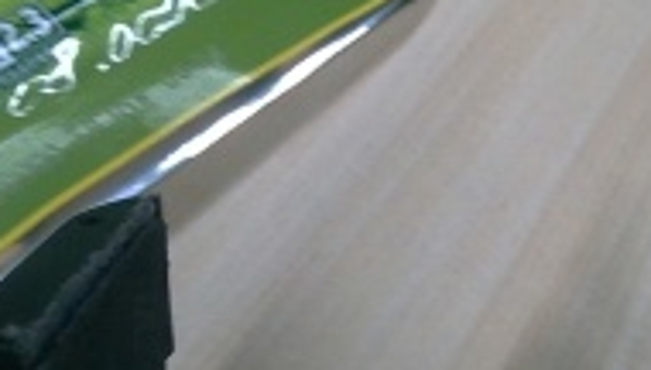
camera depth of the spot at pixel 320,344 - 12.3 cm
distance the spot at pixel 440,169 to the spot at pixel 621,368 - 4.7 cm
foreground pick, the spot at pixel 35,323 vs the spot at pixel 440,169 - the spot at pixel 35,323
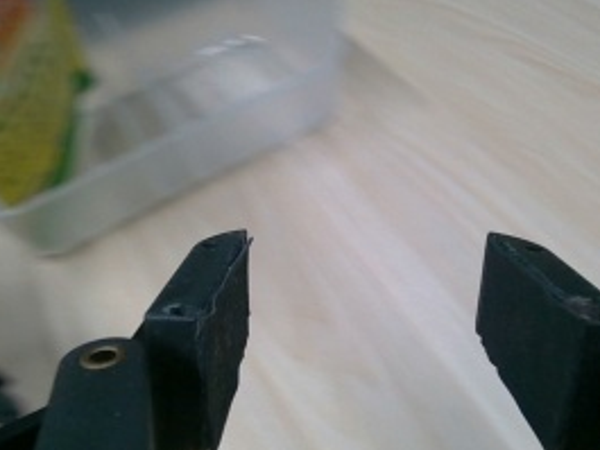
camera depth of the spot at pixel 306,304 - 25.5 cm
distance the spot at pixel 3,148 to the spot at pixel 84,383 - 22.5 cm
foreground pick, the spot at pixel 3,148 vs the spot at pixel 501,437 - the spot at pixel 501,437
